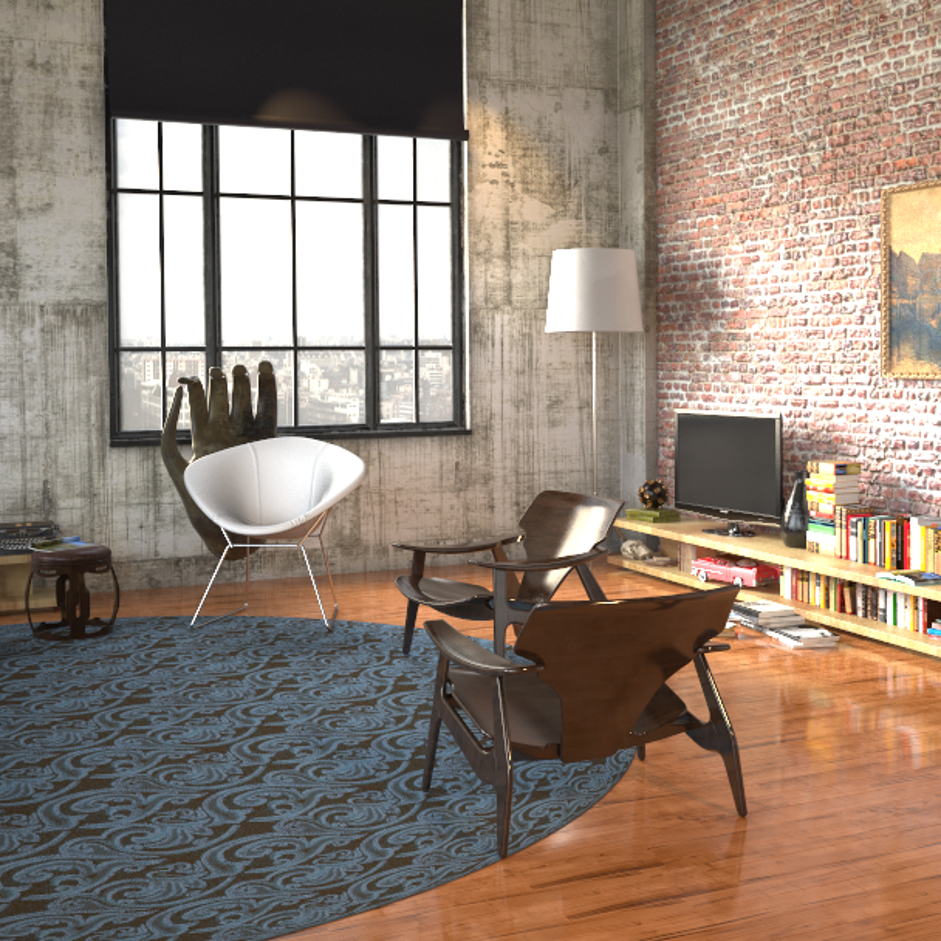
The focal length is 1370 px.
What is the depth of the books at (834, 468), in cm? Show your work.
Endpoints: (807, 467), (861, 469)
Physical span ≈ 31.2 cm
Apparent span = √((861 - 807)² + (469 - 467)²) = 54 px
Distance from the camera = focal length · physical span / apparent span = 1370 · 31.2 / 54 = 791.6 cm
